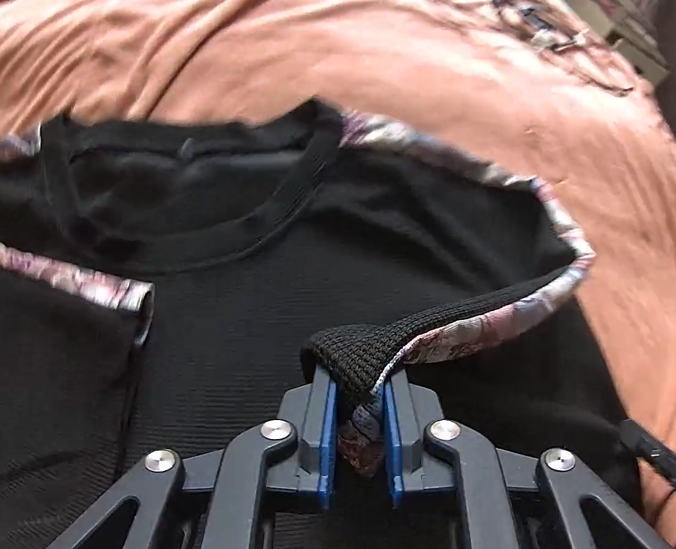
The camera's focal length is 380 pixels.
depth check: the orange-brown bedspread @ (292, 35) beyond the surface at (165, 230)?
yes
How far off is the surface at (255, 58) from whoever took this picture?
approx. 0.244m
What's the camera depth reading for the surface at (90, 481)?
approx. 0.135m
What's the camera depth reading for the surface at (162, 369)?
approx. 0.168m
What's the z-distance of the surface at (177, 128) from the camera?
approx. 0.209m
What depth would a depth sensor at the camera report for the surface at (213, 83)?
approx. 0.229m
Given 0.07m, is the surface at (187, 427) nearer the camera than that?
no
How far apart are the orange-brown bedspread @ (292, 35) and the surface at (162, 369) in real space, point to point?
approx. 0.262m
